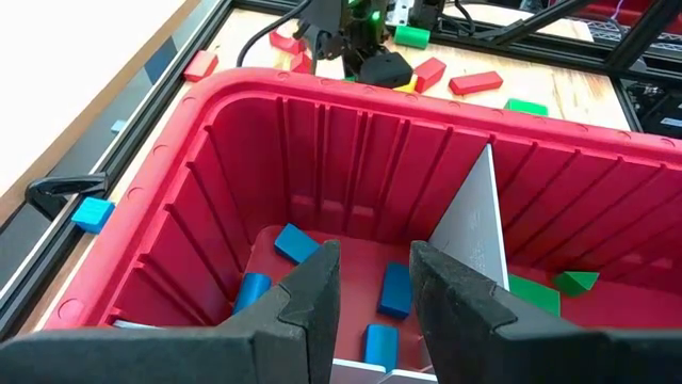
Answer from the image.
**Question:** What's the depth to the spot at (36, 276)?
A) 19.0 in B) 38.2 in C) 26.9 in D) 13.4 in
**Answer:** D

**Question:** Please tell me the depth of the spot at (413, 346) as seen from the camera.
A) 6.3 in B) 13.7 in
**Answer:** B

**Question:** Estimate the distance that separates the spot at (52, 141) and the spot at (413, 346).
A) 18.5 in B) 27.7 in C) 41.5 in
**Answer:** A

**Question:** Give me the depth of the spot at (211, 184).
A) 6.0 in B) 9.8 in C) 16.2 in
**Answer:** B

**Question:** Looking at this photo, is the spot at (464, 91) farther from the camera than the spot at (52, 141)?
A) No B) Yes
**Answer:** B

**Question:** depth of the spot at (499, 305)
A) 2.6 in B) 1.2 in
**Answer:** A

**Question:** Depth to the spot at (86, 308), please.
A) 6.3 in B) 26.6 in C) 12.9 in
**Answer:** A

**Question:** how far is the spot at (464, 91) from the spot at (86, 308) in real life
A) 22.2 in B) 11.1 in
**Answer:** A

